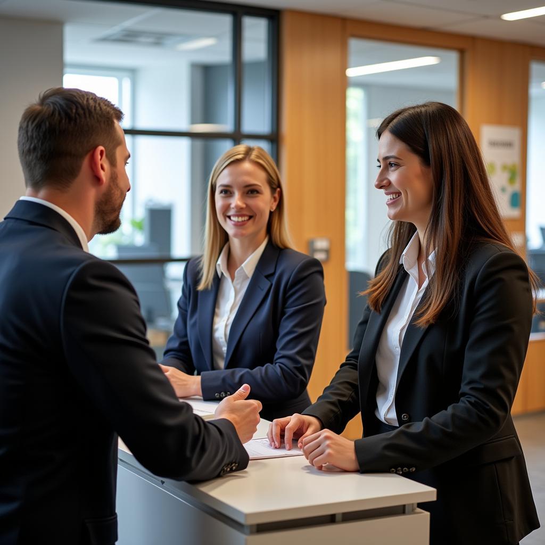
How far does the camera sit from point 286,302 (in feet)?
9.20

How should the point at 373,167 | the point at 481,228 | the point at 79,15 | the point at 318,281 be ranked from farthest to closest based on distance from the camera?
the point at 373,167, the point at 79,15, the point at 318,281, the point at 481,228

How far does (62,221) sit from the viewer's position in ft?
5.27

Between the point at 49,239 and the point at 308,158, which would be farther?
the point at 308,158

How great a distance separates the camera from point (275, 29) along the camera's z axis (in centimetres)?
533

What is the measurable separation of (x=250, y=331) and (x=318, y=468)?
99cm

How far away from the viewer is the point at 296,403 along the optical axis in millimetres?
2818

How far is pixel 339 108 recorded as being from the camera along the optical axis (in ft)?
18.2

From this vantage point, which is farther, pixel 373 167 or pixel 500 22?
pixel 373 167

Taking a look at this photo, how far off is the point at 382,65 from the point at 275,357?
16.4 feet

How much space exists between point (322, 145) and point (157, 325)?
1737mm

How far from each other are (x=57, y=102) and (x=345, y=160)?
4.15m

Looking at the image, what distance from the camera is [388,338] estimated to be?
2.15m

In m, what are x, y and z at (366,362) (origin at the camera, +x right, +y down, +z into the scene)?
(0.26, 0.25, 2.16)

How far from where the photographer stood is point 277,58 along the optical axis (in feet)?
17.5

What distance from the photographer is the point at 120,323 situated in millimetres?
1487

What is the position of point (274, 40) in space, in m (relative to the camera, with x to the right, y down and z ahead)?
(0.02, -1.58, 5.33)

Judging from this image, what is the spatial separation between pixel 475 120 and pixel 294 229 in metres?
1.92

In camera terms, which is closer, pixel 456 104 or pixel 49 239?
pixel 49 239

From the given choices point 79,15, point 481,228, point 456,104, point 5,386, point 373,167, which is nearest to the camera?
point 5,386

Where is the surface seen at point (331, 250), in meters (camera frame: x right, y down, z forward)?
(0.43, -0.16, 5.61)

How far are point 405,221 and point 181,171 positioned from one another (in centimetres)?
640

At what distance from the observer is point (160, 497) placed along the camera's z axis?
1.87 metres
